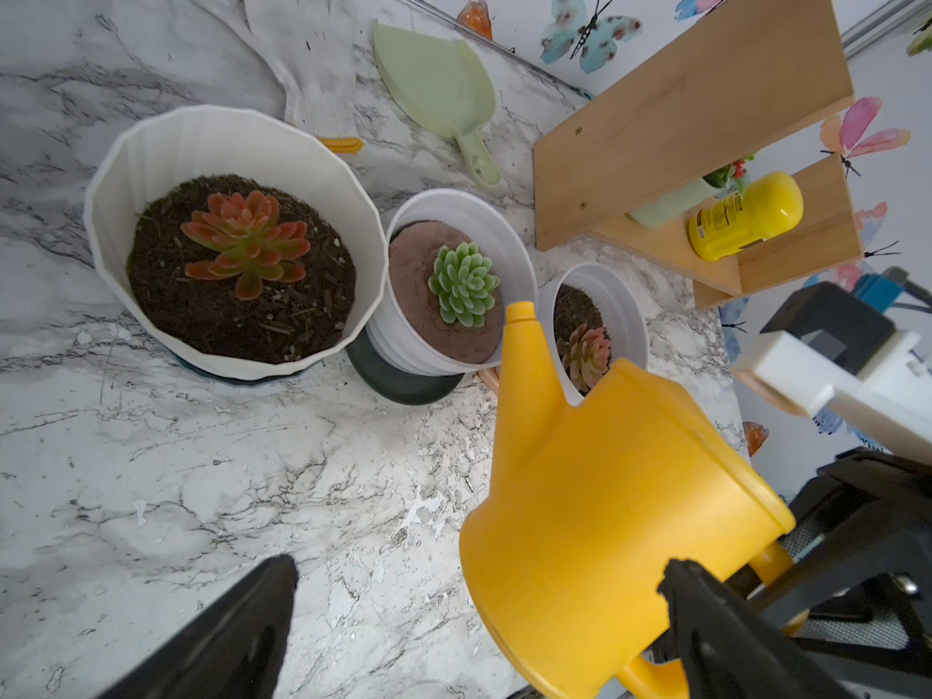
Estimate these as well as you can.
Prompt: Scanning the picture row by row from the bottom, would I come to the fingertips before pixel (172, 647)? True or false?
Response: False

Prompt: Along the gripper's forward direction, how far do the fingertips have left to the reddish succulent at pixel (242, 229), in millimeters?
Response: 163 millimeters

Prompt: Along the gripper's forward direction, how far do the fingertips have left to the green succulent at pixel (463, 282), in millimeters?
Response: 219 millimeters

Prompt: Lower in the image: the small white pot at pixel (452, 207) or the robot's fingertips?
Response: The robot's fingertips

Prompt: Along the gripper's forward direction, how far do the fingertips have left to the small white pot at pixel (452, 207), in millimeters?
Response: 269 millimeters

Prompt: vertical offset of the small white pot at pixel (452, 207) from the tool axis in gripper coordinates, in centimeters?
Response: 4.5 centimeters up

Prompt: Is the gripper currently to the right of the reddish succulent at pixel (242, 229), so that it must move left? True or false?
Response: True

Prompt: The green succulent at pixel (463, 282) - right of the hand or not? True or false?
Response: False

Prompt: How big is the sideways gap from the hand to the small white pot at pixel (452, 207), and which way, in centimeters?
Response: 2.1 centimeters to the left

